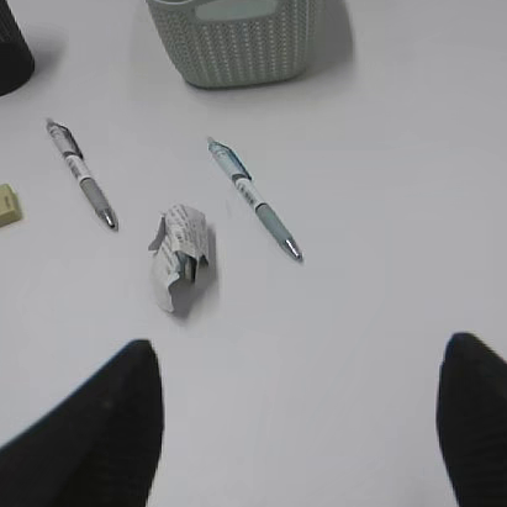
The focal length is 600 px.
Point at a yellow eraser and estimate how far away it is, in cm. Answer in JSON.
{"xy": [0, 201], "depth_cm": 45.6}
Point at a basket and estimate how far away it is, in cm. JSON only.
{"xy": [227, 35], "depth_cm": 48.9}
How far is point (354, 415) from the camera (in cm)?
35.1
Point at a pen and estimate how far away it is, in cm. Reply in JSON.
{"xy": [225, 156], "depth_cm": 48.0}
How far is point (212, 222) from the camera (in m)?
0.446
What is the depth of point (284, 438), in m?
0.345
